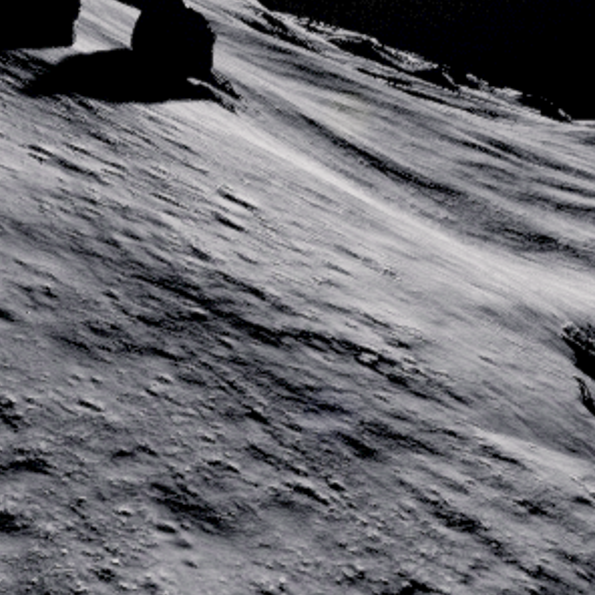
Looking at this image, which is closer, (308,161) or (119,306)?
(119,306)

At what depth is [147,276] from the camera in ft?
51.0

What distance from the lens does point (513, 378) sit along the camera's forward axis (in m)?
18.5

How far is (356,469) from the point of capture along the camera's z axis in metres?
12.0

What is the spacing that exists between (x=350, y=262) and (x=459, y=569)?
13071 mm

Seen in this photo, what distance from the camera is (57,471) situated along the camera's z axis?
31.2ft

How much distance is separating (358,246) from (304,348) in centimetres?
1042

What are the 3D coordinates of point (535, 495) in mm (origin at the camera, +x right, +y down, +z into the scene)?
(4900, 3992, 13212)

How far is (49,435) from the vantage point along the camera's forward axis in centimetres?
1004

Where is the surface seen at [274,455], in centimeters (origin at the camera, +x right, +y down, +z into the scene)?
(-36, 269, 1151)

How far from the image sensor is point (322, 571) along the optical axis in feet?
31.4

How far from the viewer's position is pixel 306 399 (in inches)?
529

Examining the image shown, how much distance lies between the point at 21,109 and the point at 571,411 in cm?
2124

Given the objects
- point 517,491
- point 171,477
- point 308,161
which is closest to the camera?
point 171,477

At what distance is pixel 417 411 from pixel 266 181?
1622 centimetres

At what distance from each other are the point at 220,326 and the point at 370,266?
9464 millimetres

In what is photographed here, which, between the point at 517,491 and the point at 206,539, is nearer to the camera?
the point at 206,539

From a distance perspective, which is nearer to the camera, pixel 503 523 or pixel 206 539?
pixel 206 539

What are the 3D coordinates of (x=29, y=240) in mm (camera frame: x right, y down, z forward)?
(-6035, -1364, 14988)

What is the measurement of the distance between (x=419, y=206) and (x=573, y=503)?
183 feet

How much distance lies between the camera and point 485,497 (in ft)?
41.2

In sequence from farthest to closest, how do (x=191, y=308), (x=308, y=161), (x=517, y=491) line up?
(x=308, y=161)
(x=191, y=308)
(x=517, y=491)

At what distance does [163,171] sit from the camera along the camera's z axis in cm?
2307
